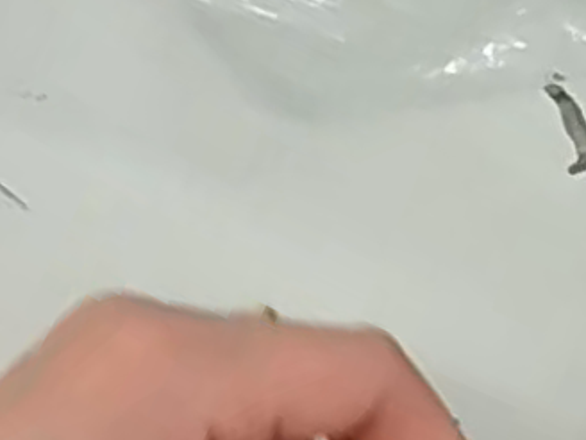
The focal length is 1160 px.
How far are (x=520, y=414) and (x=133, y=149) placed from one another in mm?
116

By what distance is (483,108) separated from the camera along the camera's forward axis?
315 mm

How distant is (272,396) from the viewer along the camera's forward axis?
0.183 metres

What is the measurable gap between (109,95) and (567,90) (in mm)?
125

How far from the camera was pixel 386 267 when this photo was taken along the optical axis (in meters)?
0.282

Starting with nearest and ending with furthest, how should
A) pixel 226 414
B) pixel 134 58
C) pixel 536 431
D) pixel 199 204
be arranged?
1. pixel 226 414
2. pixel 536 431
3. pixel 199 204
4. pixel 134 58

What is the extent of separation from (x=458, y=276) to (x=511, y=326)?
0.058ft

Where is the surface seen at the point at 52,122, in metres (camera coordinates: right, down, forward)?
(-0.063, -0.026, 0.307)

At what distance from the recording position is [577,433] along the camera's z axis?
0.854 ft

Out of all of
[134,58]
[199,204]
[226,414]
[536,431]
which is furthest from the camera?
[134,58]

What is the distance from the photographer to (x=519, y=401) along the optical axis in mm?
266

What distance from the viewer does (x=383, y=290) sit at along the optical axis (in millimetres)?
279

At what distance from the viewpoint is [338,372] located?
188mm

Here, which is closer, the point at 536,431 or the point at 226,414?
the point at 226,414

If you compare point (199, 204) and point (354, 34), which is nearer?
point (199, 204)

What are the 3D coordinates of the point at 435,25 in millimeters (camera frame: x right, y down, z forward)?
(41, -56, 335)

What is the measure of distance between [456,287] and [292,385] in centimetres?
10.5

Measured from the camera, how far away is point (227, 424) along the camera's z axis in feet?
0.592

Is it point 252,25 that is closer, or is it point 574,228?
point 574,228

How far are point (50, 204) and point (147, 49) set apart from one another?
0.171ft

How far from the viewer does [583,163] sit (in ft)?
1.005

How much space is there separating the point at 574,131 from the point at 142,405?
17.3cm

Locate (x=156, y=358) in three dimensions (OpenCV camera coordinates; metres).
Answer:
(-0.021, 0.022, 0.184)
